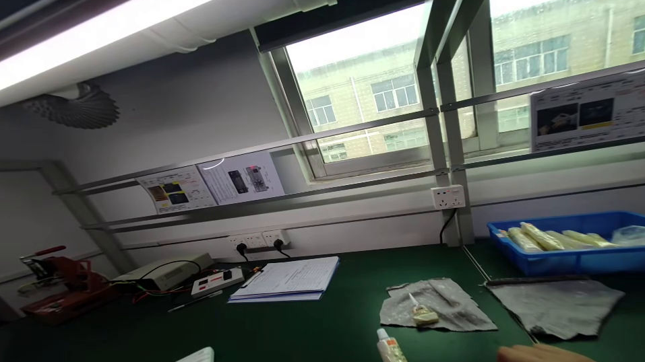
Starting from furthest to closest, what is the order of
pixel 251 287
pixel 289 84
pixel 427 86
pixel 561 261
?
pixel 289 84
pixel 251 287
pixel 427 86
pixel 561 261

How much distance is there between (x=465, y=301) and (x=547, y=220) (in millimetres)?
482

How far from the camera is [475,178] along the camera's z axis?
57.3 cm

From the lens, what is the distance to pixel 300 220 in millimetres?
863

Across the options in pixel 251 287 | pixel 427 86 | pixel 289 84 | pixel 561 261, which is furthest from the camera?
pixel 289 84

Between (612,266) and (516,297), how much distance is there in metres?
0.230

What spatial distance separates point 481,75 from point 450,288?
821 millimetres

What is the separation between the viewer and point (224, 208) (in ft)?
2.951

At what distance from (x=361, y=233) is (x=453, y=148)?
521 mm

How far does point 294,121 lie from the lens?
0.862 metres

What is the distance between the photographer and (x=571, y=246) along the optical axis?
391mm

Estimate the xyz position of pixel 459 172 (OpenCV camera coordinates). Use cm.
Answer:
(41.6, -4.0, 59.0)

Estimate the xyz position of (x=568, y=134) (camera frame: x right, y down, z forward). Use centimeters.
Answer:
(63.4, -16.7, 46.8)

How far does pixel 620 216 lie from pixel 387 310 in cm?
75.2

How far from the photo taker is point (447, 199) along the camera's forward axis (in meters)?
0.570

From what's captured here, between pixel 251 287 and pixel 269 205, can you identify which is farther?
pixel 269 205

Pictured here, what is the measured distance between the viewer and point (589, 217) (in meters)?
0.474

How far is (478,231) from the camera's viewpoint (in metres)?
0.705

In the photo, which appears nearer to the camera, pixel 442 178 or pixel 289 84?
pixel 442 178

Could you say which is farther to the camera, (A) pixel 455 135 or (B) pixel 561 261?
(A) pixel 455 135

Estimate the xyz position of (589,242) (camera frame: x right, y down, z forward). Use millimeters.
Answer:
(657, 194, 382)

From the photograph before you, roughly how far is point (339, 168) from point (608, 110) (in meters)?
0.760

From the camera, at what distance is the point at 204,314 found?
4.283 feet
